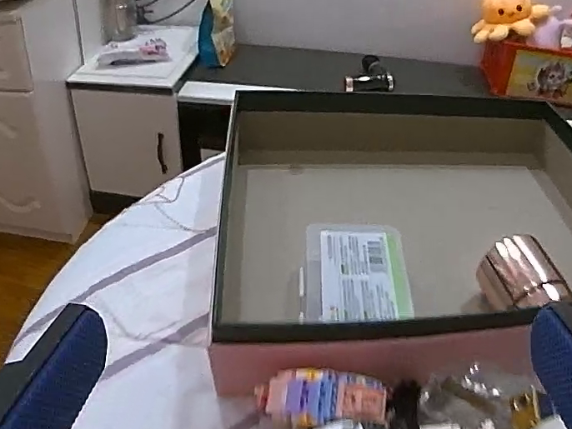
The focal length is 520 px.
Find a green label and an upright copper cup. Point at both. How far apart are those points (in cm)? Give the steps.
Green label: at (358, 272), depth: about 28.0 cm
Upright copper cup: at (519, 275), depth: about 27.4 cm
Offset across the image: about 9.3 cm
Depth offset = 28.0 - 27.4 = 0.6 cm
Straight-line distance = sqrt(offset across the image^2 + depth offset^2) = sqrt(9.3^2 + 0.6^2) = 9.3 cm
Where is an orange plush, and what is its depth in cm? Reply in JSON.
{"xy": [510, 12], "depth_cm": 121.6}
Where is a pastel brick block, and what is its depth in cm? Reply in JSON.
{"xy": [323, 396], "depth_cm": 19.8}
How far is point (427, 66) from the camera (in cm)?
144.7
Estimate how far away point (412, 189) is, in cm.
40.3
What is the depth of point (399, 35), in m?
1.455
